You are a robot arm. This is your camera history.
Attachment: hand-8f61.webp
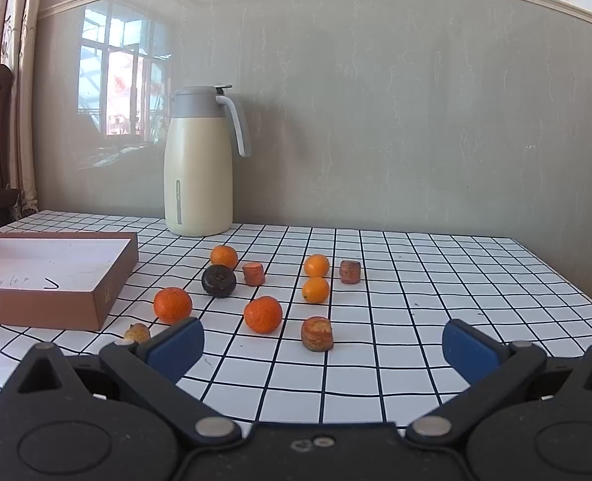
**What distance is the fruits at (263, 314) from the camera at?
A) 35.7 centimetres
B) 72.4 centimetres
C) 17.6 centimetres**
A

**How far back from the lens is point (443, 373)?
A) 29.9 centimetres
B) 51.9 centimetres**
A

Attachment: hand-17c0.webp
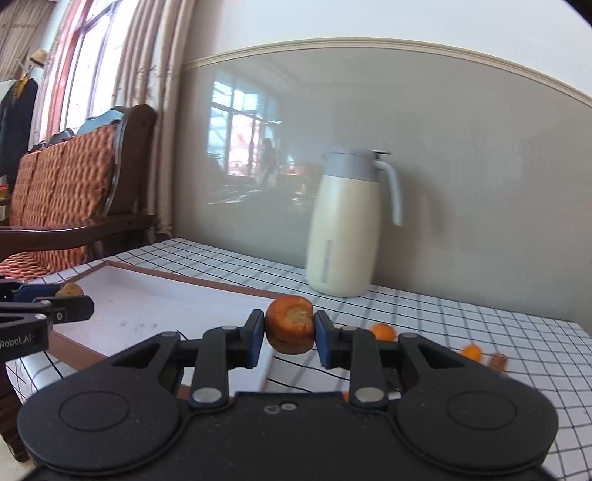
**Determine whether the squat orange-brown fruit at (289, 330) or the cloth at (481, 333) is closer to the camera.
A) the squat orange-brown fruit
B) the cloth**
A

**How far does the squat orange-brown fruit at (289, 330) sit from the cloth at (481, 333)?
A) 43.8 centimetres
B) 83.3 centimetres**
A

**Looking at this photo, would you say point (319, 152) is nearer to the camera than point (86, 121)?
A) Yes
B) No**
A

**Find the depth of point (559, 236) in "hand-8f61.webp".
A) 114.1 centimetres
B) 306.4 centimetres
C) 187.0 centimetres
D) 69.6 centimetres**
D

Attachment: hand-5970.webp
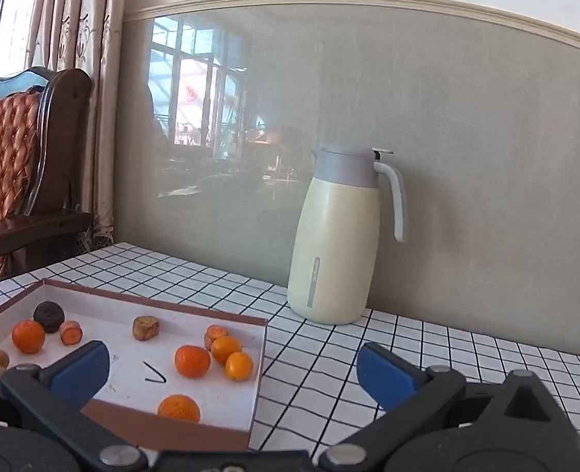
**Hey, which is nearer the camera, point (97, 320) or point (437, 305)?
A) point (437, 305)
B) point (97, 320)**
B

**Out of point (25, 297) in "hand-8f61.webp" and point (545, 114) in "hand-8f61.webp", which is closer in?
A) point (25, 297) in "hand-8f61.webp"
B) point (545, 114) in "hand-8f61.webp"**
A

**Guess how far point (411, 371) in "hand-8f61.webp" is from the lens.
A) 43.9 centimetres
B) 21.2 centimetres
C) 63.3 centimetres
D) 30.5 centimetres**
D

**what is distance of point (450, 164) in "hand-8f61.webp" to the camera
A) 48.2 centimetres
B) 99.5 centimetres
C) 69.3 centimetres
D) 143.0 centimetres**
C

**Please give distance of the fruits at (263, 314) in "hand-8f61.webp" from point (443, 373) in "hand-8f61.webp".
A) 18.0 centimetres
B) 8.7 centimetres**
A

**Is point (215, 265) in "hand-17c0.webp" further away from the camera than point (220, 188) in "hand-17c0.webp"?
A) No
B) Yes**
A

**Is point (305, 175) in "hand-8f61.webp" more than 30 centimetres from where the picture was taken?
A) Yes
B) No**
A

